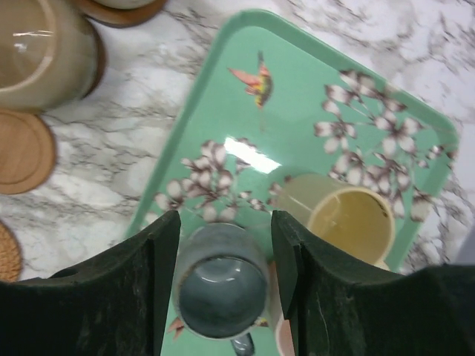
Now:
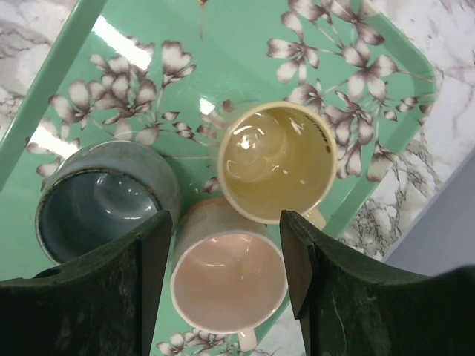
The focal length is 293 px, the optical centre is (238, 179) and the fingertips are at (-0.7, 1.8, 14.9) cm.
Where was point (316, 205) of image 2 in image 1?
[382, 259]
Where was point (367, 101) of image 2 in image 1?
[400, 156]
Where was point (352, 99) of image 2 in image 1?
[388, 157]
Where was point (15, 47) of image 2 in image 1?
[126, 163]
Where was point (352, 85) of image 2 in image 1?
[386, 146]
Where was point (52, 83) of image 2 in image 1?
[155, 185]
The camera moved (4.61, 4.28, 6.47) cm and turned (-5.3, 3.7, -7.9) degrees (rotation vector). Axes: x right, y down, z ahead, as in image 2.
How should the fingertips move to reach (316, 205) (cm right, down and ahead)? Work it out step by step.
In image 1: (382, 259)
Lens distortion: small
Corrected for the turn = (382, 259) rotated by (5.3, -3.7, 7.9) degrees = (346, 245)
Disparity in y = 245 - 205 = 40 px
Pixels from centre = 245 - 179 = 66 px
Depth = (focal length * move down - pixels from centre * move ahead) / disparity = (293 * 4.28 - 66 * 6.47) / 40 = (1254.04 - 427.02) / 40 = 827.02 / 40 = 20.7 cm
Right of the camera = (x - centre x) * depth / focal length = (316 - 238) * 20.7 / 293 = 5.5 cm
Down from the camera = (y - centre y) * depth / focal length = (205 - 179) * 20.7 / 293 = 1.8 cm
From the fingertips = (right, down, depth) - fingertips = (5.5, 1.8, 20.7) - (-0.7, 1.8, 14.9) = (6.2, 0.0, 5.8) cm
Between the fingers? no
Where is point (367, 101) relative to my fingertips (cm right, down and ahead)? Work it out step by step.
In image 1: (400, 156)
Lens distortion: small
Corrected for the turn = (400, 156) rotated by (5.3, -3.7, 7.9) degrees = (381, 151)
Disparity in y = 151 - 101 = 50 px
Pixels from centre = 151 - 179 = -28 px
Depth = (focal length * move down - pixels from centre * move ahead) / disparity = (293 * 4.28 - (-28) * 6.47) / 50 = (1254.04 - (-181.16)) / 50 = 1435.2 / 50 = 28.7 cm
Right of the camera = (x - centre x) * depth / focal length = (367 - 238) * 28.7 / 293 = 12.6 cm
Down from the camera = (y - centre y) * depth / focal length = (101 - 179) * 28.7 / 293 = -7.6 cm
From the fingertips = (right, down, depth) - fingertips = (12.6, -7.6, 28.7) - (-0.7, 1.8, 14.9) = (13.3, -9.4, 13.8) cm
Between the fingers? no
